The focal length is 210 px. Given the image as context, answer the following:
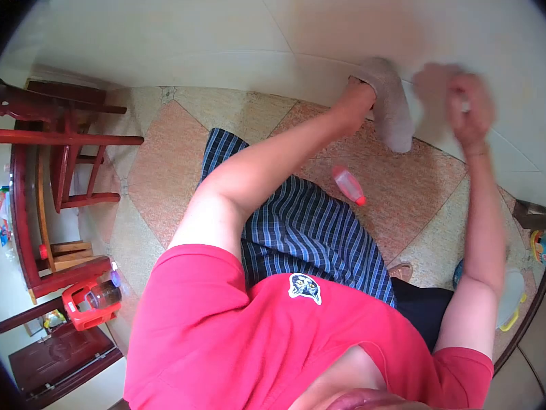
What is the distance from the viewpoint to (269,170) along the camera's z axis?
27.1cm

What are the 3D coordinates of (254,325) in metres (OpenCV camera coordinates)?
(-0.015, 0.090, 0.140)

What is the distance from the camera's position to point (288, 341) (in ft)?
0.489

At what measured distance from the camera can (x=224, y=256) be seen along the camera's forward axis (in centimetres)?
18.9

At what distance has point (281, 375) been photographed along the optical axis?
126 millimetres

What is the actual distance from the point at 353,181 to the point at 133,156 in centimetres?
108.6

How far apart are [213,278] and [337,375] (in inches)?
5.93

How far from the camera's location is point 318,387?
12.5 cm

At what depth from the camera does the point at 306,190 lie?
0.404 metres

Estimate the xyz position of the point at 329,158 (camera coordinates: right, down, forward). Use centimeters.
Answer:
(17.0, -14.3, 61.3)

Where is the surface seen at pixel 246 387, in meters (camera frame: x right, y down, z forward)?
(-0.019, 0.118, 0.098)

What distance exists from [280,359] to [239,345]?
40mm

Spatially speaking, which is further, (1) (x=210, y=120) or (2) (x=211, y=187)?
(1) (x=210, y=120)

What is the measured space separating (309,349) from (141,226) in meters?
1.087

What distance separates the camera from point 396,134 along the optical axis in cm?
30.5

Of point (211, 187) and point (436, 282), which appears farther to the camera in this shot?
point (436, 282)

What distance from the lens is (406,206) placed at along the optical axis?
544mm

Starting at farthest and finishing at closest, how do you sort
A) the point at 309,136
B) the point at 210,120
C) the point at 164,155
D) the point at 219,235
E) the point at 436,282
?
1. the point at 164,155
2. the point at 210,120
3. the point at 436,282
4. the point at 309,136
5. the point at 219,235

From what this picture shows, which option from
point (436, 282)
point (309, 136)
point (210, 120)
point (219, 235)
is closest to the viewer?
point (219, 235)

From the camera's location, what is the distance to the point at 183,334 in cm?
10.9

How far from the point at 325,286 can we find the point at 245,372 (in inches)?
5.67

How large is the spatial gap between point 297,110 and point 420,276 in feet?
2.248
